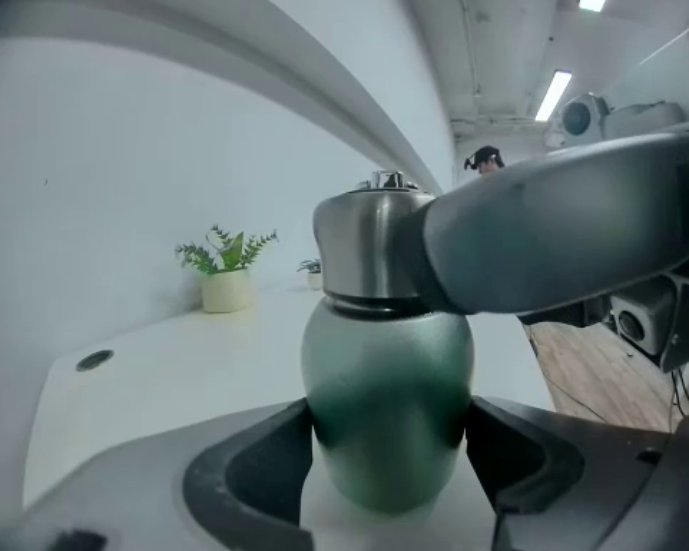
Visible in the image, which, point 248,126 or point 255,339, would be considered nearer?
point 255,339

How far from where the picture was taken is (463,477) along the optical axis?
3.07 inches

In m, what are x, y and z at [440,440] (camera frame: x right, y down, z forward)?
(0.031, 0.058, 0.058)

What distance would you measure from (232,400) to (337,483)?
0.448 feet

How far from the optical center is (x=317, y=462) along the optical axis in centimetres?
11.5

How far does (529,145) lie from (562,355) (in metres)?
4.125

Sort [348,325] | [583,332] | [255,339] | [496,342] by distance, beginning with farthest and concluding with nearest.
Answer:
[583,332] > [255,339] > [496,342] > [348,325]

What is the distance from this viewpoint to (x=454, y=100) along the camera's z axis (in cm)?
254.0

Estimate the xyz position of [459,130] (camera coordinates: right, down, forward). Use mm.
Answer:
(2016, -2804, 3334)

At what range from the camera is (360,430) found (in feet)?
0.195

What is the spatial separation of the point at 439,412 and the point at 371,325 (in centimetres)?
3.7

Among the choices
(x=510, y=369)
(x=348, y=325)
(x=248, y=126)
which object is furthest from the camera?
(x=248, y=126)

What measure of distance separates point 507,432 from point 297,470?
0.239 feet

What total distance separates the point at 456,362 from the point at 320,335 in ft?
0.143

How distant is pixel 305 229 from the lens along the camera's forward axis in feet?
2.487

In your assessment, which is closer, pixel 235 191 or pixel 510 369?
pixel 510 369

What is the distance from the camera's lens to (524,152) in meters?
3.049

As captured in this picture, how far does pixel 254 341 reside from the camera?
0.287 m

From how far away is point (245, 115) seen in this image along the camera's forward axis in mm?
510

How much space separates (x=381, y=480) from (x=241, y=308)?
435 mm

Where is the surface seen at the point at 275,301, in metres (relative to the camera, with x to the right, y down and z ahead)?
(-0.154, 0.056, 0.483)

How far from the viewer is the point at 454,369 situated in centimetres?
5.6

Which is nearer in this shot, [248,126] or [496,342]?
[496,342]
